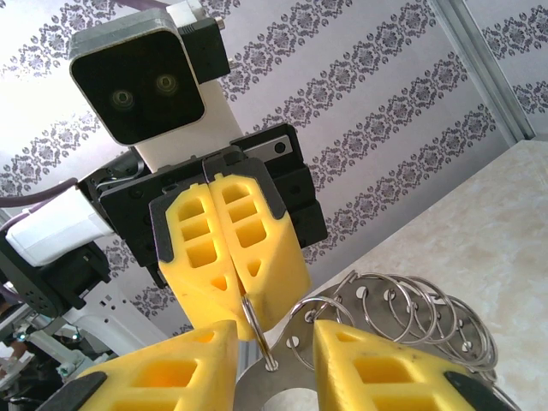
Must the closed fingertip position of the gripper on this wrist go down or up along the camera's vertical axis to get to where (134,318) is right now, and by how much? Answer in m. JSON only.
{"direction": "down", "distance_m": 0.118}

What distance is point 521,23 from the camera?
57.7cm

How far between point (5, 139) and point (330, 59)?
0.706 m

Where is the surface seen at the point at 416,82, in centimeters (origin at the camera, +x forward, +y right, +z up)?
(72.1, 30.7, 27.2)

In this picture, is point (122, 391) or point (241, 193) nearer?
point (122, 391)

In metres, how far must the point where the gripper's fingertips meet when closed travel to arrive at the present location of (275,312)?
0.019

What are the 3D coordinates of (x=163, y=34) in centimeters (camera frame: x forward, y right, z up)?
(12.3, -4.0, 6.4)

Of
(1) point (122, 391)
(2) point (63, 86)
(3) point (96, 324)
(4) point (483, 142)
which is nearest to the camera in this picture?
(1) point (122, 391)

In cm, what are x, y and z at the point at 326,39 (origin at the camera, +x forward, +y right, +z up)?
(69.0, 10.8, 34.9)

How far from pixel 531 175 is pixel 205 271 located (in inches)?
27.12

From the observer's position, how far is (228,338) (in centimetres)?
8.0

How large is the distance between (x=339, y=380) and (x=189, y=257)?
0.075 meters

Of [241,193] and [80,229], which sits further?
[80,229]

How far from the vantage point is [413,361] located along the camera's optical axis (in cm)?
6.7

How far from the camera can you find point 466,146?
76.2 cm

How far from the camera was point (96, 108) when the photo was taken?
0.130 metres

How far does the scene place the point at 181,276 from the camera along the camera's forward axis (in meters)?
0.115

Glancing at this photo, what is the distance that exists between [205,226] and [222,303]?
0.035 metres

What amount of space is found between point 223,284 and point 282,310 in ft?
0.072

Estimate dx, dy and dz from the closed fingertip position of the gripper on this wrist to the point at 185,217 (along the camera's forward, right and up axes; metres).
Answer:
(0.045, -0.037, 0.032)

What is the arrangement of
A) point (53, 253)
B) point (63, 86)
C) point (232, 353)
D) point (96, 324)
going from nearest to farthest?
point (232, 353) → point (53, 253) → point (96, 324) → point (63, 86)

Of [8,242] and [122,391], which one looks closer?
[122,391]

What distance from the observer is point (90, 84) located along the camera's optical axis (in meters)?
0.123

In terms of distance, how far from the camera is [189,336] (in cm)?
8.0

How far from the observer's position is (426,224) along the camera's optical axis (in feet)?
2.276

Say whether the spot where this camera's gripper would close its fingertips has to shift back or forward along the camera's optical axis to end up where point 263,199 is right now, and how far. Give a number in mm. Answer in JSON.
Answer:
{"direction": "forward", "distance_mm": 38}

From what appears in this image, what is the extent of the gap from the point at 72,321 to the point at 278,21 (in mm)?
637
